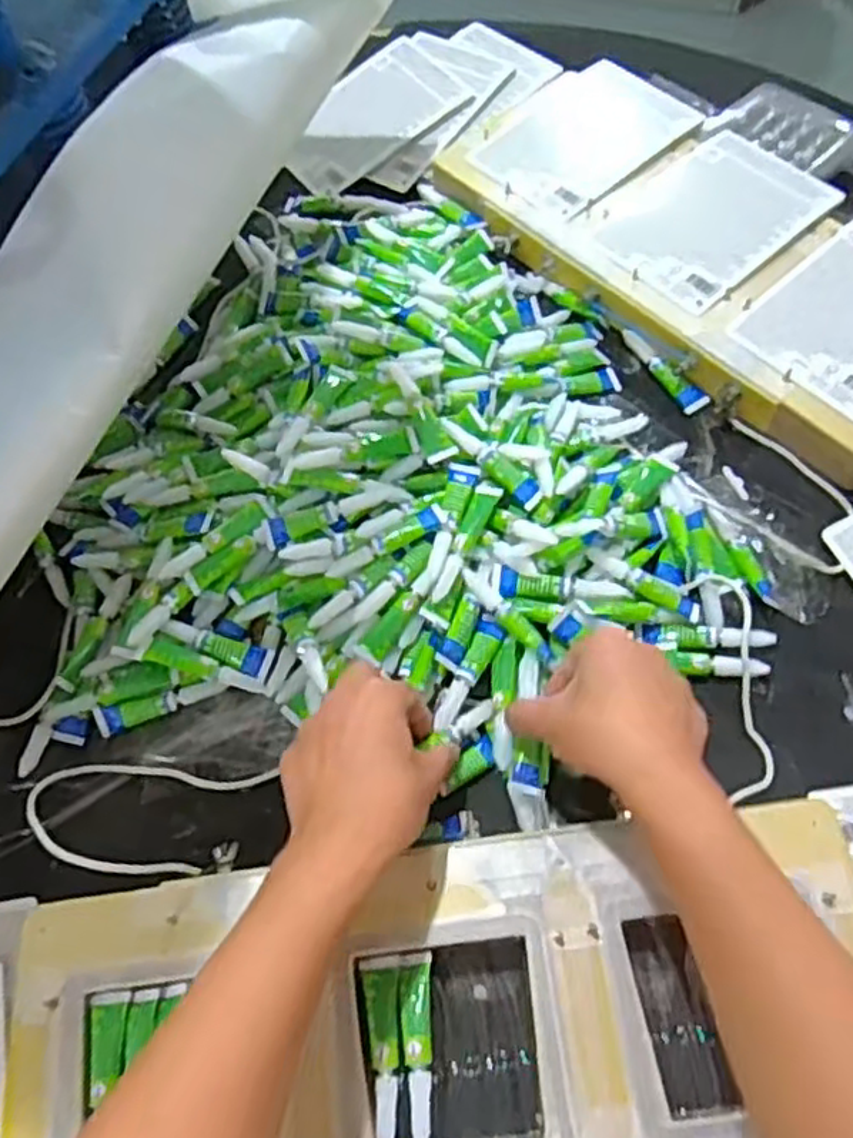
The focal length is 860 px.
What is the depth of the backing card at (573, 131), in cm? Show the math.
Edges: (505, 194), (651, 84)
Real span ≈ 14.9 cm
Apparent span = √((651 - 505)² + (194 - 84)²) = 183 px
Distance from the camera = focal length × real span / apparent span = 860 × 14.9 / 183 = 70.0 cm
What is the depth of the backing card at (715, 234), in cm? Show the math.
Edges: (590, 239), (841, 195)
Real span ≈ 19.4 cm
Apparent span = √((841 - 590)² + (239 - 195)²) = 255 px
Distance from the camera = focal length × real span / apparent span = 860 × 19.4 / 255 = 65.4 cm
